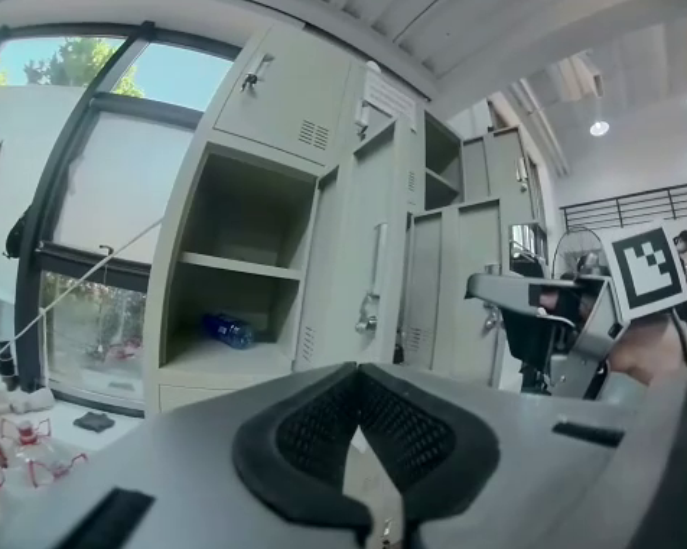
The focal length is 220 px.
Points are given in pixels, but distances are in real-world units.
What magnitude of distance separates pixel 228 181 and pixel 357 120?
37.8 cm

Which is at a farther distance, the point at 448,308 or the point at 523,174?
the point at 523,174

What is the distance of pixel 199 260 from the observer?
347 mm

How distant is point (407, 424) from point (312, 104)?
609 mm

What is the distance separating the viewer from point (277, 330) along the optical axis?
64.0 cm

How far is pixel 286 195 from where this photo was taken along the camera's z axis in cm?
57.3

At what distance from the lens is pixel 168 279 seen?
0.323 m

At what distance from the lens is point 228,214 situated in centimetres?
67.5

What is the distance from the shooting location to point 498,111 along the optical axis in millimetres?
2884

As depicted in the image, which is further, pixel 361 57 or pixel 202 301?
pixel 361 57

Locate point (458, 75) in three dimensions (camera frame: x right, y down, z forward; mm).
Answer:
(873, -1526, 1161)

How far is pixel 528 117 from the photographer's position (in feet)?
9.611

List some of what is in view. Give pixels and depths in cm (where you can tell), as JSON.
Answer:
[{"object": "swung-out door", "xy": [365, 253]}, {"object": "blue bottle", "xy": [225, 328], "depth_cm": 52.6}]

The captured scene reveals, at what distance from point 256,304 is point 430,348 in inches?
23.19

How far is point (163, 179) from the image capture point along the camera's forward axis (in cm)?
86.2

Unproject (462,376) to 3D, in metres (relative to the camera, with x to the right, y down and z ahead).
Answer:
(0.260, 0.231, 0.425)

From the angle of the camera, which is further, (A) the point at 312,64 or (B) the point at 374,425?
(A) the point at 312,64

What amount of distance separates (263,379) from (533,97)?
5.525m
